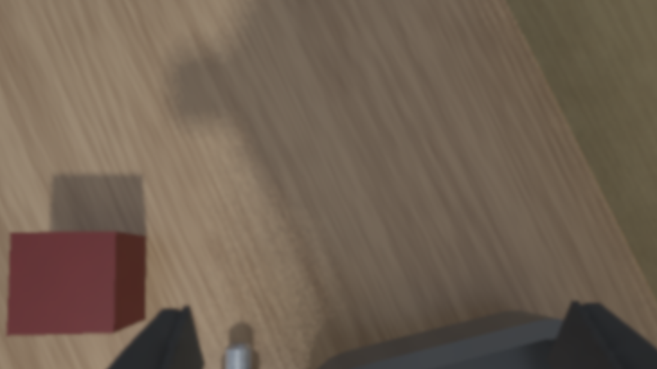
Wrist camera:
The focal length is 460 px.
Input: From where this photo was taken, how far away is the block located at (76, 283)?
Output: 16.8 cm.
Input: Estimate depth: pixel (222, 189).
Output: 21.6 cm.
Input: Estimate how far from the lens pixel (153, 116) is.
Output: 21.9 cm.
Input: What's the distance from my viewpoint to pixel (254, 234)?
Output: 21.4 cm.
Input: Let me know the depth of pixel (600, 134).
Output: 65.8 cm.
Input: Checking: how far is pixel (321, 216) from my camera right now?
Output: 21.8 cm.
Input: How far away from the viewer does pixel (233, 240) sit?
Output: 21.3 cm.
